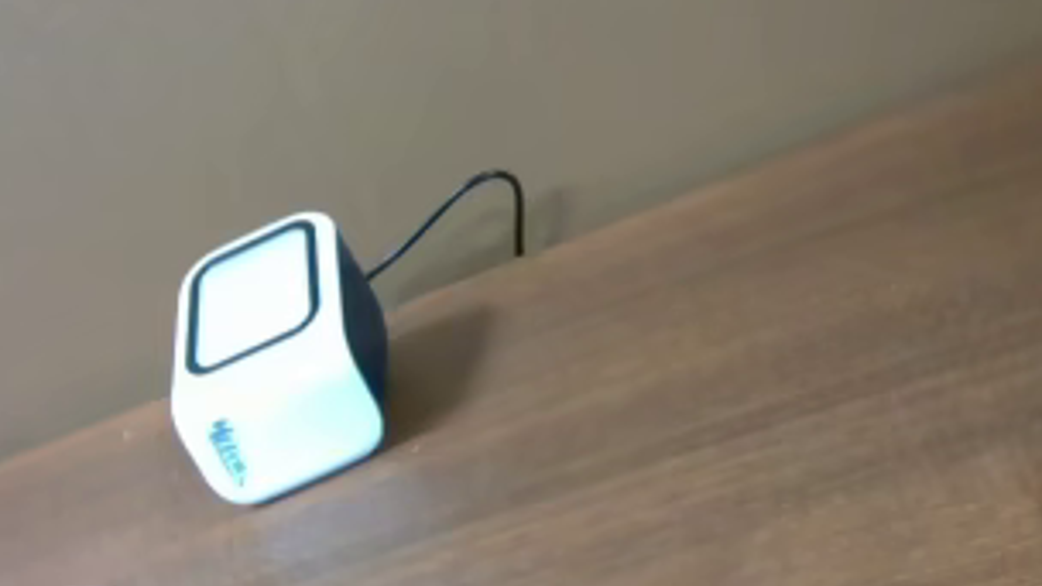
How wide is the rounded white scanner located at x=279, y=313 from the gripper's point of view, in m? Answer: That'd be about 0.103 meters.
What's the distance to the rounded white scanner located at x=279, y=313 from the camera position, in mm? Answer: I'd say 527 millimeters.
